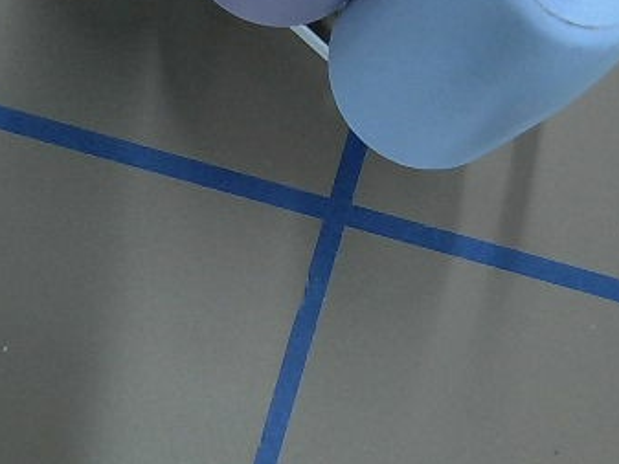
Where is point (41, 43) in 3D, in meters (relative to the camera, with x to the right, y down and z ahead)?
(-0.116, -0.082, 0.359)

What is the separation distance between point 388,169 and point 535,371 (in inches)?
4.43

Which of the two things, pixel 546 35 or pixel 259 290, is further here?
pixel 259 290

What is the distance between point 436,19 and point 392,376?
185 mm

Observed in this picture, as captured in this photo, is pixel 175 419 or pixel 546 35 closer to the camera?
pixel 546 35

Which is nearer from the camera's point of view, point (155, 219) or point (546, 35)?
point (546, 35)

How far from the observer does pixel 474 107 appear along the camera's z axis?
25.9 centimetres

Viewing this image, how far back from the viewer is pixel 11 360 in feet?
1.174

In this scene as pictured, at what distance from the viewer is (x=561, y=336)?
1.292 ft

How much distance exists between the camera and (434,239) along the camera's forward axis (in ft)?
1.264

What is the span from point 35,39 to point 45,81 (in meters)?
0.019

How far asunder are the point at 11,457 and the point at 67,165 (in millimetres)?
130

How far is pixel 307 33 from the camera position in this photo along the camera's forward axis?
0.365 meters

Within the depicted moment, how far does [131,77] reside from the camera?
365mm

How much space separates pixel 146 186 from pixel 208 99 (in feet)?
0.153

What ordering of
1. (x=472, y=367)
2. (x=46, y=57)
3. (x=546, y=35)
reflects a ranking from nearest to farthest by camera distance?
(x=546, y=35), (x=46, y=57), (x=472, y=367)

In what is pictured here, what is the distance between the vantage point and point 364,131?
12.03 inches

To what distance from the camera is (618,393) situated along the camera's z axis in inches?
15.66

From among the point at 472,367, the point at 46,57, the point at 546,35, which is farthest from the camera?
the point at 472,367

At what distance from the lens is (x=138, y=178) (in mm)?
366

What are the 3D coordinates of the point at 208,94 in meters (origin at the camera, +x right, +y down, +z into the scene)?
(-0.044, -0.060, 0.370)

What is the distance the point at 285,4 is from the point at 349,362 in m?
0.162

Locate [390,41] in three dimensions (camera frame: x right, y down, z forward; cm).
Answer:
(2.5, -5.9, 26.8)
